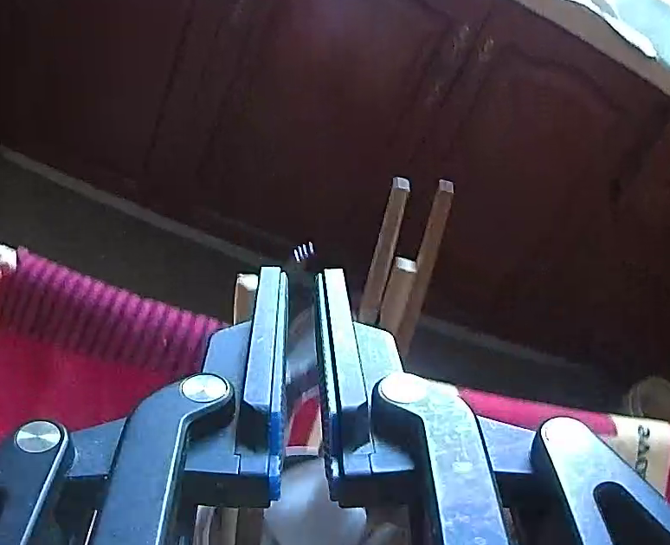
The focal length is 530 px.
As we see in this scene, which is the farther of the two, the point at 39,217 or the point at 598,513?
the point at 39,217

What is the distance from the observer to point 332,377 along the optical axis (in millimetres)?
91

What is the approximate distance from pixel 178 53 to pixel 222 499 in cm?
91.4

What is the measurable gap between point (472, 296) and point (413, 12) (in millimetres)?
646

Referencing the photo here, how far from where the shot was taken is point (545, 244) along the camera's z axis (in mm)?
1076

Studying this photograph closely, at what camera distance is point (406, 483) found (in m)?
0.079

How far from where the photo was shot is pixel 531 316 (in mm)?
1218

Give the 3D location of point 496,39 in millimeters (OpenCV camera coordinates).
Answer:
(279, -378, 806)

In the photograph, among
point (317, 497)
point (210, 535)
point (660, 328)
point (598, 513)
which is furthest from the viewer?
point (660, 328)

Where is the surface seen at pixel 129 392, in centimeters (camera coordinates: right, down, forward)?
(-11.3, 7.2, 28.2)

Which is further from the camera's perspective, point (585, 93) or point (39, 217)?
point (39, 217)

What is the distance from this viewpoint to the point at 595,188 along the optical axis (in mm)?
980

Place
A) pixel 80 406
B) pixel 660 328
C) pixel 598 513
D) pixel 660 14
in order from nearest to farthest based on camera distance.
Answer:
pixel 598 513, pixel 80 406, pixel 660 14, pixel 660 328

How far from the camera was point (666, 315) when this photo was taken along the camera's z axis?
119.0cm

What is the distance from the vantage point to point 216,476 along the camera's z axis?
0.249 ft

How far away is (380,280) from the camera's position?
188mm

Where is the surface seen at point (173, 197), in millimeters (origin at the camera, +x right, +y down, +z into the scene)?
(-333, -148, 1060)

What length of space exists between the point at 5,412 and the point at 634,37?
101.5 centimetres

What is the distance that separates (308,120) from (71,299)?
71.5 centimetres

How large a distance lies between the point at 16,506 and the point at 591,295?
1.278 meters

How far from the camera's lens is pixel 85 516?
7.0 centimetres

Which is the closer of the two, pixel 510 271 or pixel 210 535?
pixel 210 535

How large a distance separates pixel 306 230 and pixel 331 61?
0.362 metres
